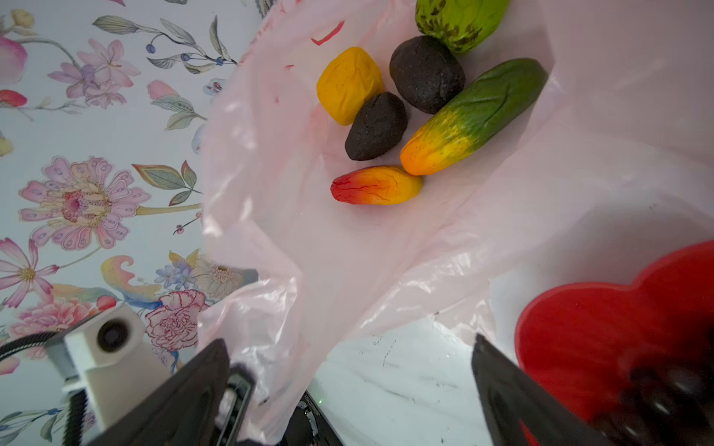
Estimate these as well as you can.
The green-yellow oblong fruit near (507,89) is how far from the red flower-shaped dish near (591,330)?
0.174 m.
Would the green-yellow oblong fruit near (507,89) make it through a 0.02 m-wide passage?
No.
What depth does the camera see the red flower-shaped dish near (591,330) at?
0.176 m.
